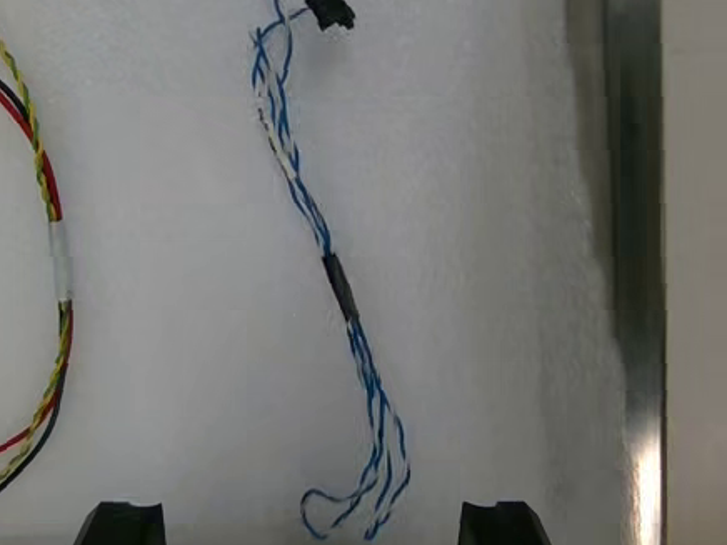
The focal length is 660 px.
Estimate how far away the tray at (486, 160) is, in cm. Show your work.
Real size ≈ 16.2 cm
Edges: (59, 174), (659, 174)
Size in the image = 659 - 59 = 600 px
Distance = focal length * real size / size in the image = 660 * 16.2 / 600 = 17.8 cm
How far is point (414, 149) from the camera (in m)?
0.180
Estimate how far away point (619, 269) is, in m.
0.160
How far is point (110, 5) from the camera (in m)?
0.184
